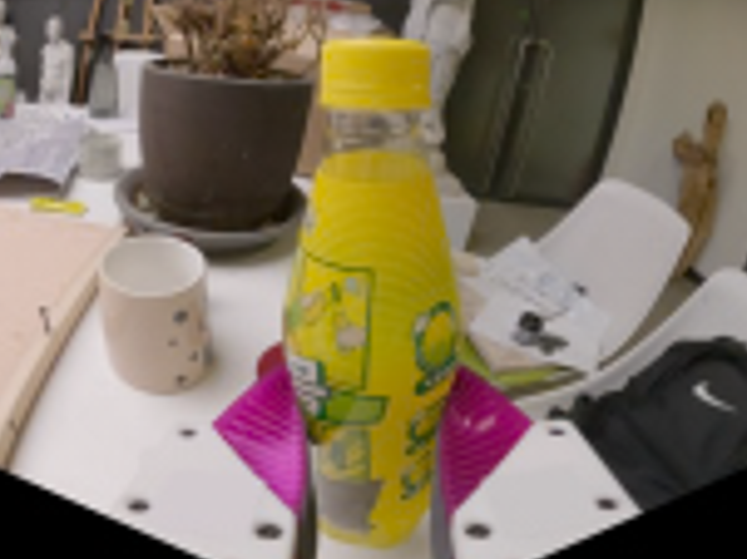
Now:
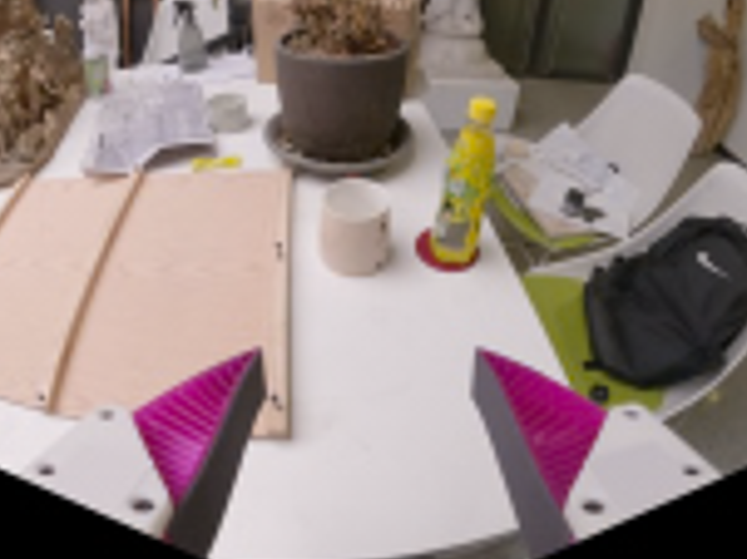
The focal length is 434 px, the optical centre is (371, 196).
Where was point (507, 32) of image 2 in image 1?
[471, 149]
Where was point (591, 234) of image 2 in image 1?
[548, 368]
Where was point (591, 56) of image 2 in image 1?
[558, 182]
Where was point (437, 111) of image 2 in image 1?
hidden
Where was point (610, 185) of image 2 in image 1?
[575, 309]
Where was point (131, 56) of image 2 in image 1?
hidden
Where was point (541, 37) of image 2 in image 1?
[507, 157]
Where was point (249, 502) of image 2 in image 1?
out of view
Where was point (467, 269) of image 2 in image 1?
hidden
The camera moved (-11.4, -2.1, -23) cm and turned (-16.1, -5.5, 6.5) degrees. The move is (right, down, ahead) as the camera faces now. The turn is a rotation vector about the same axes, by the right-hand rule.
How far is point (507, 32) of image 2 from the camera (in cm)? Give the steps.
Match in image 1: (471, 149)
Lens distortion: too large to triangulate
Estimated depth: about 314.2 cm
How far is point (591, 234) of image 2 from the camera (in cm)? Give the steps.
Match in image 1: (548, 368)
Lens distortion: too large to triangulate
Estimated depth: about 105.6 cm
